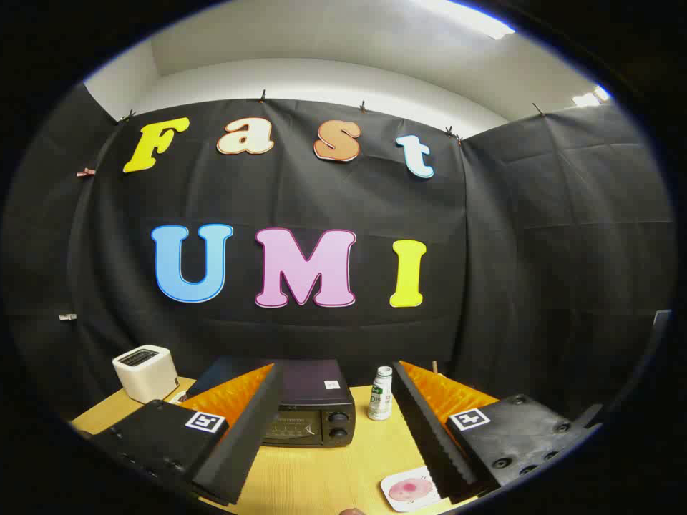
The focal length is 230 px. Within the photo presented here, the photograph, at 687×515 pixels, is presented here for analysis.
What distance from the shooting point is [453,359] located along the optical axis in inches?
39.69

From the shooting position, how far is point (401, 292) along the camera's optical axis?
0.96 m

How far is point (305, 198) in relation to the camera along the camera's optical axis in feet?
3.00

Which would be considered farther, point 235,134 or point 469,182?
point 469,182

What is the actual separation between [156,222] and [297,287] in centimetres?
67.6

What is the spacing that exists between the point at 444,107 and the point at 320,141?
50.64 inches

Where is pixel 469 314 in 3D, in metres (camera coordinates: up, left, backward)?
(-0.315, -0.625, -1.009)

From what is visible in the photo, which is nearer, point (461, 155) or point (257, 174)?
point (257, 174)

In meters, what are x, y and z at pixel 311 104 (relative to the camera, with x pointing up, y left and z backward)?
(0.960, 0.169, -1.012)

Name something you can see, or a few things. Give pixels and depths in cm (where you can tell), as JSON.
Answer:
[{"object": "desk", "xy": [313, 479]}, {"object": "shut toaster oven", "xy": [309, 409], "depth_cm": 34.2}]

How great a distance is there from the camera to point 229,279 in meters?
0.79

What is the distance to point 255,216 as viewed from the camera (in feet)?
2.79

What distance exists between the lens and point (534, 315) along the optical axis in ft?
2.42

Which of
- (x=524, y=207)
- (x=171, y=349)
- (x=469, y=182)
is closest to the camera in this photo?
(x=171, y=349)

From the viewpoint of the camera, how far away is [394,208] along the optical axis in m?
1.02

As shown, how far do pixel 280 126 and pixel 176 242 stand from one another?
75.8 centimetres

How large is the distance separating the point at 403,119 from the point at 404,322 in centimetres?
132.0

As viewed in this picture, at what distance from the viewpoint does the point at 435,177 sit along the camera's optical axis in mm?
1141
